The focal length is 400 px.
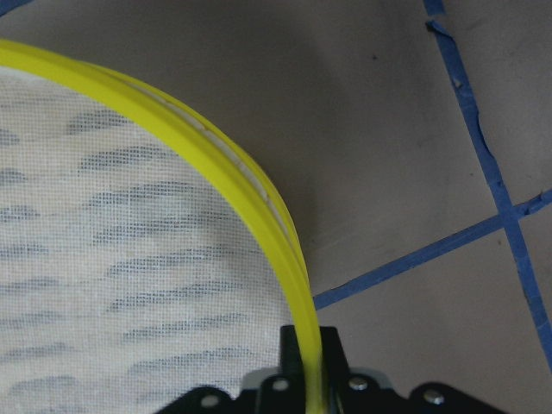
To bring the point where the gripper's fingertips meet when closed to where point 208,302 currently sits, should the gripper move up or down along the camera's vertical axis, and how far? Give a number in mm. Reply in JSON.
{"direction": "up", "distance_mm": 21}

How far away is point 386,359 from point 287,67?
201 millimetres

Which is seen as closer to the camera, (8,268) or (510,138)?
(8,268)

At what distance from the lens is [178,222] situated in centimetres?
15.1

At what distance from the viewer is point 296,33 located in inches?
8.99

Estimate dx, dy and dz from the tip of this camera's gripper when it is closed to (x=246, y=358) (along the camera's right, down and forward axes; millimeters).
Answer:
(-25, 2, 1)

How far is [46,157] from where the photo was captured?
0.469 feet

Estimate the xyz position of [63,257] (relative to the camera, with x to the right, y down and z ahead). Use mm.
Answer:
(-85, 21, 156)

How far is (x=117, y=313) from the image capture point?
162mm

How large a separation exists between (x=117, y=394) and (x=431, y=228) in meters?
0.198

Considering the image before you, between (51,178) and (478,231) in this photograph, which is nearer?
(51,178)

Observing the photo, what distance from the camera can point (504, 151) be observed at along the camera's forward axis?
24.9 cm

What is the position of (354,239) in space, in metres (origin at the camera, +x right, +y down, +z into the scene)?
(0.046, 0.022, 0.254)

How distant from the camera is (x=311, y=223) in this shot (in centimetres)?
25.0

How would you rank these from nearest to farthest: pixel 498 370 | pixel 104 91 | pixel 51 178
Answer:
1. pixel 104 91
2. pixel 51 178
3. pixel 498 370

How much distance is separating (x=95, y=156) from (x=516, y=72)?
0.239 meters

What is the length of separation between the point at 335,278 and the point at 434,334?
81 millimetres

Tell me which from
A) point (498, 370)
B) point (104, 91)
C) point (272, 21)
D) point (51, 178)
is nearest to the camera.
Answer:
point (104, 91)

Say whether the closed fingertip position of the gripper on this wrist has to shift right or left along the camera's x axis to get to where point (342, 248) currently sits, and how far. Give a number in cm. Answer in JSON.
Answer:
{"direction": "right", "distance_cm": 2.9}

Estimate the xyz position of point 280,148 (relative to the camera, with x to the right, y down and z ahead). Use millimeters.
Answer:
(0, -33, 240)

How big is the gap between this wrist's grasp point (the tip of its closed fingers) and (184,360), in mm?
51

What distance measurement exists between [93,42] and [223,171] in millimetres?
165

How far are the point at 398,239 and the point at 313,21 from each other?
0.466ft

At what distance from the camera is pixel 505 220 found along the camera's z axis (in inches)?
10.15

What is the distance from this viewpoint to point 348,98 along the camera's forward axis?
0.237 meters

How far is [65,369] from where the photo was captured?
168 millimetres

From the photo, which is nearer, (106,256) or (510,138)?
(106,256)
